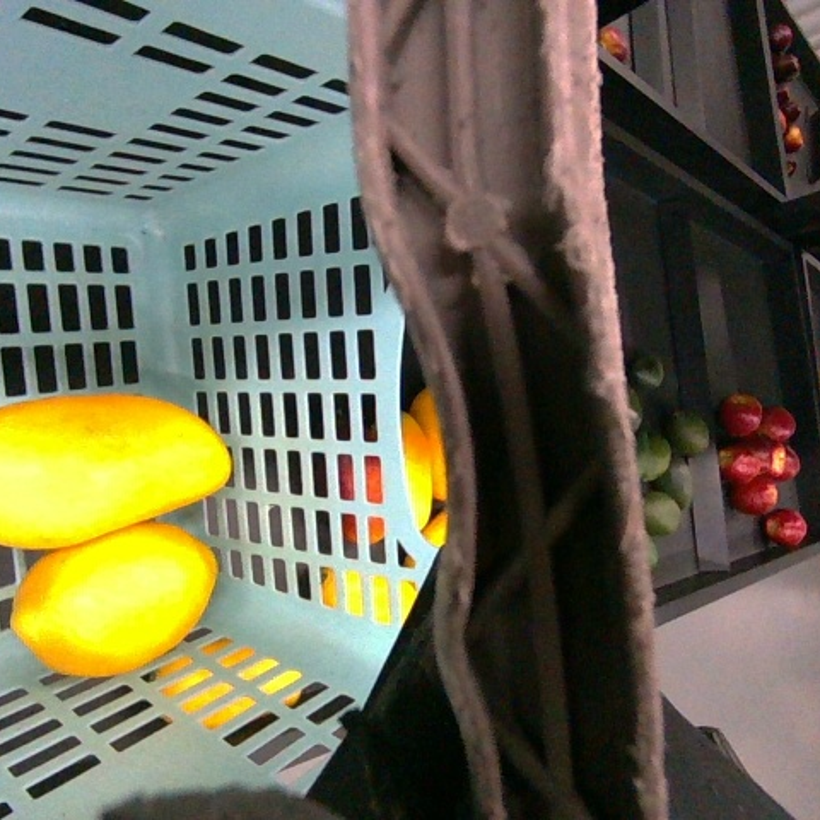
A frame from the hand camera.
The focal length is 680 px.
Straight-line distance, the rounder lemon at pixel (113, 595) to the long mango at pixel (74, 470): 5.5 centimetres.
